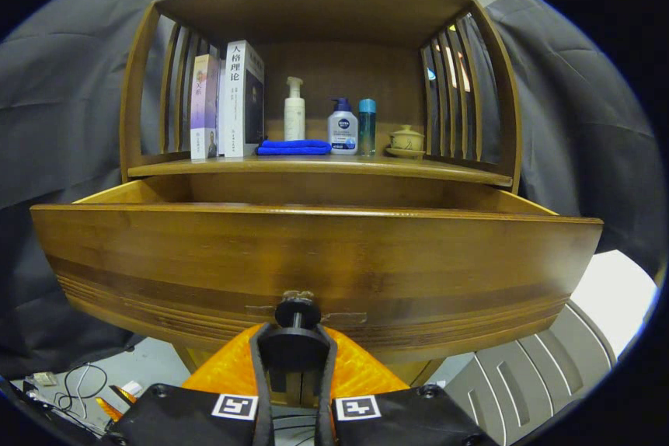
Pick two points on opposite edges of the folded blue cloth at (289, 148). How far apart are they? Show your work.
True size ~ 13.2 cm
Endpoints: (257, 148), (331, 148)
Size in the image = 331 - 257 = 74 px
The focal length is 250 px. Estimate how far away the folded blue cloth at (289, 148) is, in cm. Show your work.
Depth = focal length * true size / size in the image = 250 * 13.2 / 74 = 44.6 cm
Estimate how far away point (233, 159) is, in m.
0.330
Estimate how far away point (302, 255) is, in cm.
14.1
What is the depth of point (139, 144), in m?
0.311
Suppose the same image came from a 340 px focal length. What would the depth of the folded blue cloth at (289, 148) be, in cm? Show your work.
Depth = focal length * true size / size in the image = 340 * 13.2 / 74 = 60.6 cm
